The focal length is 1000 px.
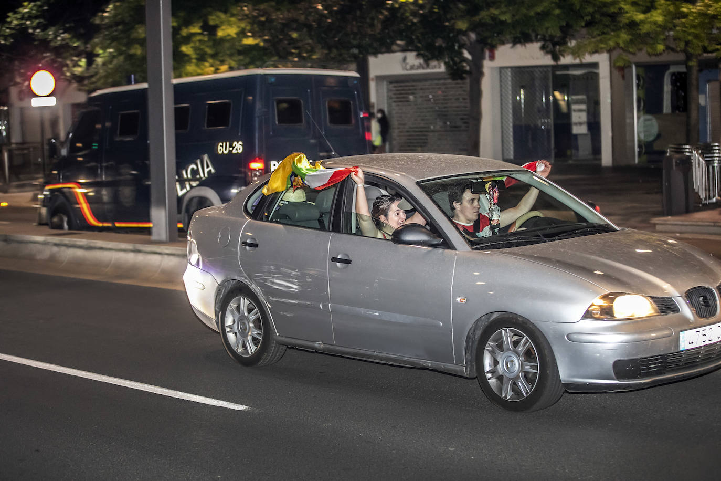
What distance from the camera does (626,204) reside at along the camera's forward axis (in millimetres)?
18234

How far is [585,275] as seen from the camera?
5684mm

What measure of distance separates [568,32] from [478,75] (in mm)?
2809

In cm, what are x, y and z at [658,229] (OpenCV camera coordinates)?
(421, -15, 1409)

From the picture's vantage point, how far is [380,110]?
101 feet

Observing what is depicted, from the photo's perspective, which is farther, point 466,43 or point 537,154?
point 537,154

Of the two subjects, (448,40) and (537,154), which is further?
(537,154)

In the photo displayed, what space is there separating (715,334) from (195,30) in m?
18.6

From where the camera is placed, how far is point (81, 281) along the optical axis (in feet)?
41.8

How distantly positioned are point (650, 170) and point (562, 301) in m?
22.3

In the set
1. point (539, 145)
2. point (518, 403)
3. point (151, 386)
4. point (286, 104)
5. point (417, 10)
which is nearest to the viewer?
point (518, 403)

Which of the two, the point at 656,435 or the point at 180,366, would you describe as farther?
the point at 180,366

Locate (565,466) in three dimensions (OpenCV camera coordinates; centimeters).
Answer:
(104, 114, 506)

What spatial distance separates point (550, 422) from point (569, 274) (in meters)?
0.89

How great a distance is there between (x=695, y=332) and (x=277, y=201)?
3.21 metres

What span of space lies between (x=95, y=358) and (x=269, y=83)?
6.40m

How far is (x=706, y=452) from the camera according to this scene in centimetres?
515

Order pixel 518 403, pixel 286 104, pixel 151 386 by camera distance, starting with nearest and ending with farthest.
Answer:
1. pixel 518 403
2. pixel 151 386
3. pixel 286 104

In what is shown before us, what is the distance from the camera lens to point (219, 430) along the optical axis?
6.01m

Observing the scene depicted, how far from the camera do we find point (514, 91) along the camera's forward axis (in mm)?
32000

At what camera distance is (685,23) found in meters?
16.7

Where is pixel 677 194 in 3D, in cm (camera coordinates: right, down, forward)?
(480, -70, 1511)

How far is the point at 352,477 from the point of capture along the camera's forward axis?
16.6 feet
